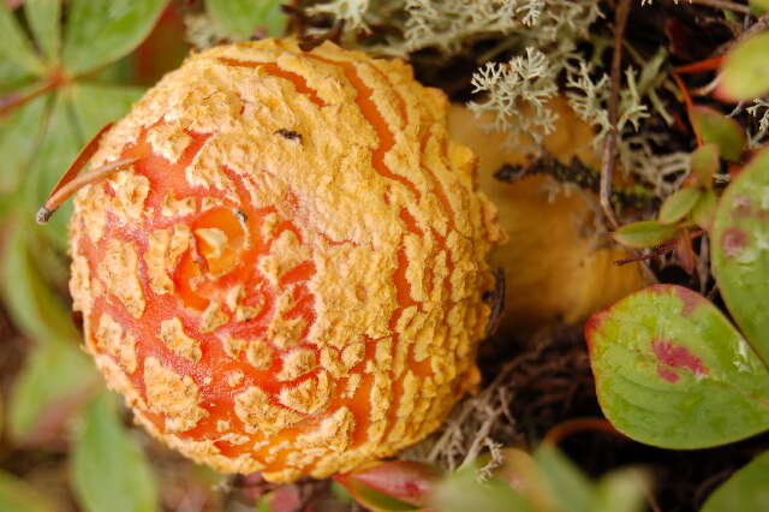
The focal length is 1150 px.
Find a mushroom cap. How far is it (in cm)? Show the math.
Position in the image: (286, 260)
Endpoints: (279, 40), (290, 480)
Span in pixels = √((290 − 279)² + (480 − 40)²) = 440 px
Real span ≈ 6.0 cm
Distance = focal length × real span ÷ span in pixels = 1150 × 6.0 ÷ 440 = 15.7 cm
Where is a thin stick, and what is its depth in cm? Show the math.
Position in the image: (78, 185)
Endpoints: (36, 215), (135, 156)
Span in pixels = √((135 − 36)² + (215 − 156)²) = 115 px
Real span ≈ 1.6 cm
Distance = focal length × real span ÷ span in pixels = 1150 × 1.6 ÷ 115 = 16.0 cm
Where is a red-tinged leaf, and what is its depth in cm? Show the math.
Position in the image: (394, 481)
Endpoints: (334, 477), (436, 481)
Span in pixels = √((436 − 334)² + (481 − 477)²) = 102 px
Real span ≈ 1.5 cm
Distance = focal length × real span ÷ span in pixels = 1150 × 1.5 ÷ 102 = 16.9 cm
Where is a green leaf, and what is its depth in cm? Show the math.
Position in the image: (53, 170)
Endpoints: (48, 239), (61, 91)
Span in pixels = √((61 − 48)² + (239 − 91)²) = 149 px
Real span ≈ 2.6 cm
Distance = focal length × real span ÷ span in pixels = 1150 × 2.6 ÷ 149 = 20.1 cm
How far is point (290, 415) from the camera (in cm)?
15.7
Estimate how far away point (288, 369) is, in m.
0.154
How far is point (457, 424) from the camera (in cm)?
18.5
